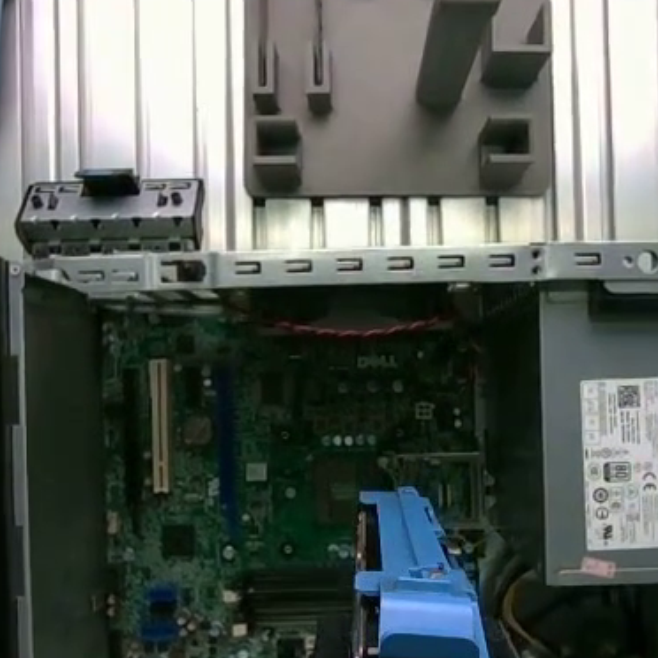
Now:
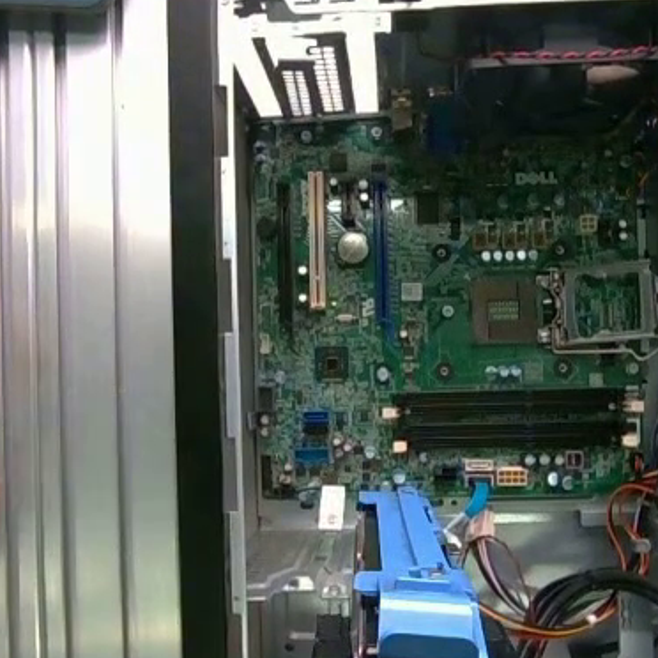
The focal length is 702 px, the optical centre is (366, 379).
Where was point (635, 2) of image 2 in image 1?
[409, 283]
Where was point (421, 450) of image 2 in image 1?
[264, 627]
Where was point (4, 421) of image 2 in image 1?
out of view
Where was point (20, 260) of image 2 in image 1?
out of view
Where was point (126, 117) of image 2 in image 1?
out of view
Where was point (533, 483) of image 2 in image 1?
hidden
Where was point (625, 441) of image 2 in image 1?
hidden
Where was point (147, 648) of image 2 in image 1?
out of view
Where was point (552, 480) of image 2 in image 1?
hidden
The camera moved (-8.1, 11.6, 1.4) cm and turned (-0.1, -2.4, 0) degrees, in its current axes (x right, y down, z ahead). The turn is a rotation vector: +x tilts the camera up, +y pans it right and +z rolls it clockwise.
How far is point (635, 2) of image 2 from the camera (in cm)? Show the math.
Match in image 1: (409, 283)
Lens distortion: small
With the camera's turn undone = (409, 283) rotated by (0.1, 2.4, 0) degrees = (439, 281)
Parallax in y = 281 - 2 = 279 px
Pixels from centre = 281 - 379 = -98 px
Depth = (focal length * move down - pixels from centre * move ahead) / parallax = (702 * 11.6 - (-98) * 1.4) / 279 = (8143.2 - (-137.2)) / 279 = 8280.4 / 279 = 29.7 cm
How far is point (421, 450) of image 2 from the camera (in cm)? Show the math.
Match in image 1: (264, 627)
Lens distortion: small
With the camera's turn undone = (264, 627) rotated by (0.1, 2.4, 0) degrees = (294, 624)
Parallax in y = 624 - 450 = 174 px
Pixels from centre = 624 - 379 = 245 px
Depth = (focal length * move down - pixels from centre * move ahead) / parallax = (702 * 11.6 - 245 * 1.4) / 174 = (8143.2 - 343) / 174 = 7800.2 / 174 = 44.8 cm
